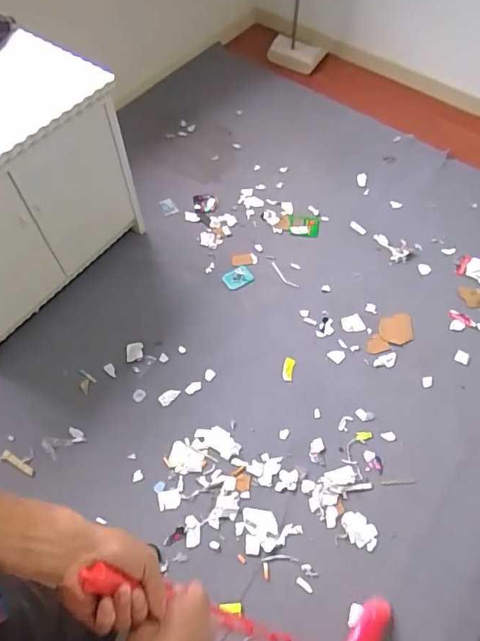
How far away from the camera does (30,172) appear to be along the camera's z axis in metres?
1.301

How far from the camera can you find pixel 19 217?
1.382m

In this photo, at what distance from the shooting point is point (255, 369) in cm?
155.0

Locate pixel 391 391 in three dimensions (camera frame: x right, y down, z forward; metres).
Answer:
(0.499, 0.232, 1.482)

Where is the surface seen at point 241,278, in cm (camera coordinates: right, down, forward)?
(0.6, -15.8, 172.1)

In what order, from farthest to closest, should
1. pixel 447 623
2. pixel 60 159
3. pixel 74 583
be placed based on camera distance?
pixel 60 159
pixel 447 623
pixel 74 583

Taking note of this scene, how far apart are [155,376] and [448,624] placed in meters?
1.072

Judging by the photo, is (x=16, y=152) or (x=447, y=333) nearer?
(x=16, y=152)

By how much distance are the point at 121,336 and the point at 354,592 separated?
1062 millimetres

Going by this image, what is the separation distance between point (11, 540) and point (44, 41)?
1562mm

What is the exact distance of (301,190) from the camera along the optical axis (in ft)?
6.289

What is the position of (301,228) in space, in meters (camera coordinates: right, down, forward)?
(0.247, -0.365, 1.819)

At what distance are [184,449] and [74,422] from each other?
366 millimetres

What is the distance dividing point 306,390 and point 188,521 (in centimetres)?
54.1

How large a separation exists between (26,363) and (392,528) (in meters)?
1.298

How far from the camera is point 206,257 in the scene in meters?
1.768

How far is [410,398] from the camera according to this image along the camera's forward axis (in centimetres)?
146.4

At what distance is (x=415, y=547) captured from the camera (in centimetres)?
123.0

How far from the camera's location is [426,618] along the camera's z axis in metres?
1.107

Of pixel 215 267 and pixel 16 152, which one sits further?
pixel 215 267

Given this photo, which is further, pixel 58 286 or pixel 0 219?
pixel 58 286

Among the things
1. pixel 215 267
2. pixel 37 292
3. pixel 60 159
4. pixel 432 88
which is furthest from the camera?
pixel 432 88

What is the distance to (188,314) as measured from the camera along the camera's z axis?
5.419ft
